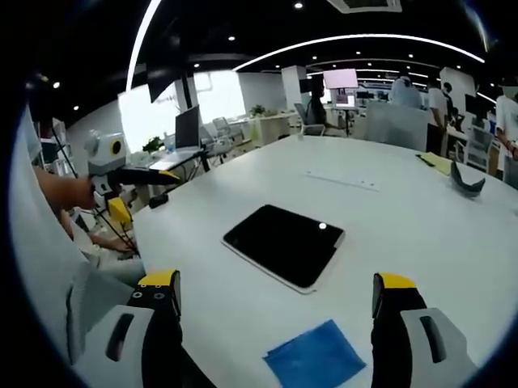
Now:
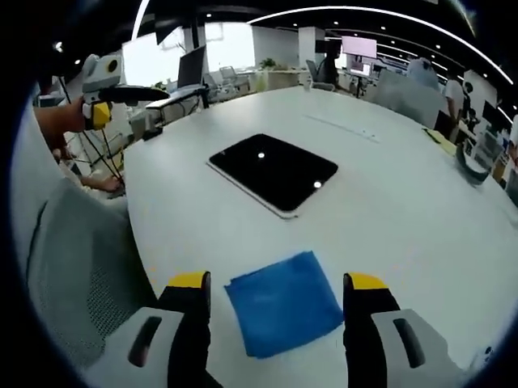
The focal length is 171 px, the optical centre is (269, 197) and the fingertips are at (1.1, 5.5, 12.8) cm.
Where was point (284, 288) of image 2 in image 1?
[313, 354]
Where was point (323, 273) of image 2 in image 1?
[343, 336]
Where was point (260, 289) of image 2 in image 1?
[294, 357]
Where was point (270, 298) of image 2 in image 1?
[303, 363]
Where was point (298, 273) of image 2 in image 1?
[323, 341]
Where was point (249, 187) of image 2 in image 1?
[267, 267]
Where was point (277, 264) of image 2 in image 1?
[304, 334]
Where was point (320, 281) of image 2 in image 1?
[341, 343]
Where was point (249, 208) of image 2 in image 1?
[270, 287]
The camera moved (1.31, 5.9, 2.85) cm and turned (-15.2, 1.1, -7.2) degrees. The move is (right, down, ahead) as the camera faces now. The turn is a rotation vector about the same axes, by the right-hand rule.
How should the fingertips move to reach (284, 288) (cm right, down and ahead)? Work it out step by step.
In image 1: (313, 354)
Lens distortion: too large to triangulate
Estimated depth ≈ 15.2 cm
Right of the camera ≈ 1.5 cm
Down from the camera ≈ 9.0 cm
Offset = (right, down, depth) - fingertips = (1.5, 9.0, 15.2) - (1.1, 5.5, 12.8) = (0.4, 3.5, 2.4) cm
Would closing now pinch that exact spot? no
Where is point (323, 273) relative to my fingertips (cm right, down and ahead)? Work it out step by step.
In image 1: (343, 336)
Lens distortion: too large to triangulate
Estimated depth ≈ 16.5 cm
Right of the camera ≈ 5.8 cm
Down from the camera ≈ 8.2 cm
Offset = (right, down, depth) - fingertips = (5.8, 8.2, 16.5) - (1.1, 5.5, 12.8) = (4.7, 2.7, 3.7) cm
Would closing now pinch that exact spot? no
